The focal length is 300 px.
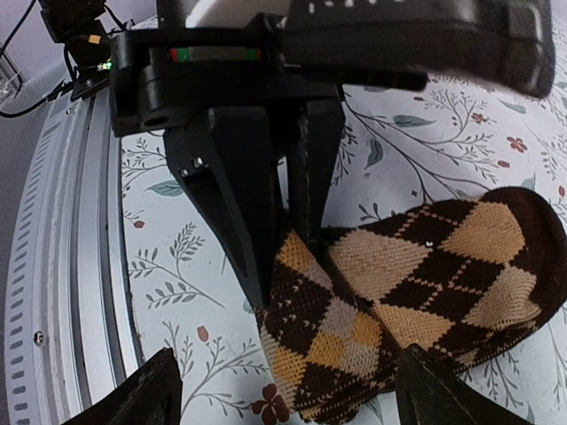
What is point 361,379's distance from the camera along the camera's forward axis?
0.09m

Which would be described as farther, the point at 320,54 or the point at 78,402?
the point at 78,402

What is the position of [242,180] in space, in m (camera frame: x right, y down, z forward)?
(-0.013, -0.009, 0.092)

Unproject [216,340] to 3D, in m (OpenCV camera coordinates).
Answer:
(-0.033, 0.063, 0.135)

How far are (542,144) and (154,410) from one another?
277mm

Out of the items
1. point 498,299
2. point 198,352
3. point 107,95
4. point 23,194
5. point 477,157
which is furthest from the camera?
point 107,95

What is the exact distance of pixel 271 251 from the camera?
0.10 m

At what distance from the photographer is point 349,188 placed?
17.1 centimetres

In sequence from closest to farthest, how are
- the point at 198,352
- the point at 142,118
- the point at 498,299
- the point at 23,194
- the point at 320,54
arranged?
the point at 320,54 → the point at 142,118 → the point at 498,299 → the point at 198,352 → the point at 23,194

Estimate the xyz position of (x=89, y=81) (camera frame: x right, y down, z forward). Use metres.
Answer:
(-0.252, -0.166, 0.308)

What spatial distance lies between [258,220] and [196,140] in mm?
33

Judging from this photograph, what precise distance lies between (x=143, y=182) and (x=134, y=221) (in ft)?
0.11

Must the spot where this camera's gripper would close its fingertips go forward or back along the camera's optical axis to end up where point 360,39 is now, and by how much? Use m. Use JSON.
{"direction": "back", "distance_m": 0.050}

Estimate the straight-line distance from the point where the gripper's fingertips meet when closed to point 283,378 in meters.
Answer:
0.007

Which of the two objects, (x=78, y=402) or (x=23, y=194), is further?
(x=23, y=194)

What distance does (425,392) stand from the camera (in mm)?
71

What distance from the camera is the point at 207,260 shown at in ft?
0.52

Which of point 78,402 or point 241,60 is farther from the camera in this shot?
point 78,402

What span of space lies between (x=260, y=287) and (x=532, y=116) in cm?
25.0

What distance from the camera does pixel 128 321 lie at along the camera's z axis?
145 millimetres

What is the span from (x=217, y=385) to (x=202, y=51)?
136 mm

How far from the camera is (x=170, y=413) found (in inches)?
3.16

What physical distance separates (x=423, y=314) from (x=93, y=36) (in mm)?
468

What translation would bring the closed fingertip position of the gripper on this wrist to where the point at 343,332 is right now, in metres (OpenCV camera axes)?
(0.019, -0.009, 0.006)

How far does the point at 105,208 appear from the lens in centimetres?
19.5

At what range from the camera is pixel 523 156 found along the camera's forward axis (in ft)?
0.54

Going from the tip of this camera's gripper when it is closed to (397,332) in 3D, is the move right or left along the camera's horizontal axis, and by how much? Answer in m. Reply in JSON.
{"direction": "right", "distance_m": 0.045}
